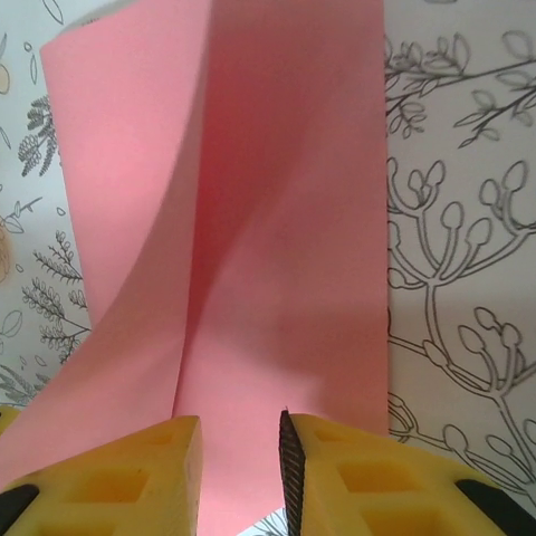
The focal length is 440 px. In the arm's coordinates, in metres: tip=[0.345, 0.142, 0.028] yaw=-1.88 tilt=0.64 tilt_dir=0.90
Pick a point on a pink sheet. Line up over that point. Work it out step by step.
Pink sheet: at (284, 237)
Spot straight below the gripper: (280, 402)
Gap right in the image ≈ 0.001 m
Gap up in the image ≈ 0.041 m
Image right, in the arm's axes = (cos(yaw), sin(yaw)) = (cos(-1.88), sin(-1.88)) = (-0.304, -0.953)
Image up, in the arm's axes = (-sin(yaw), cos(yaw)) = (0.953, -0.304)
Move = gap right × image right + gap up × image up = 0.001 × (-0.304, -0.953) + 0.041 × (0.953, -0.304) = (0.039, -0.013) m
New position = tip + move = (0.345, 0.142) + (0.039, -0.013) = (0.384, 0.129) m
Distance to move = √(0.039² + (-0.013)²) = 0.041 m
Lined up to begin with (within 0.02 m)? 0.041 ≥ 0.02, so no
